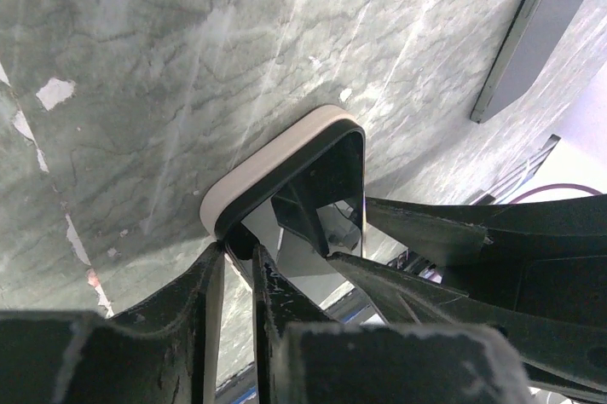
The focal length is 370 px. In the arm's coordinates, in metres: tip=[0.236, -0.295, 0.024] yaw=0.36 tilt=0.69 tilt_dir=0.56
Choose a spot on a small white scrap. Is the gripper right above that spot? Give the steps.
Small white scrap: pixel (57, 89)
Going straight down, the gripper lands at: (238, 250)
Error right in the image ≈ -0.041 m
Error up in the image ≈ 0.076 m
Image right, in the arm's axes = (cos(yaw), sin(yaw)) = (cos(0.36), sin(0.36)) = (0.936, 0.352)
Image up, in the arm's axes = (-sin(yaw), cos(yaw)) = (-0.352, 0.936)
Move = error right × image right + error up × image up = -0.041 × (0.936, 0.352) + 0.076 × (-0.352, 0.936) = (-0.065, 0.057) m
New position = tip + move = (0.236, -0.295) + (-0.065, 0.057) = (0.171, -0.238) m
Length of the move = √((-0.065)² + 0.057²) = 0.086 m
Lined up (within 0.02 m)? 0.086 ≥ 0.02, so no
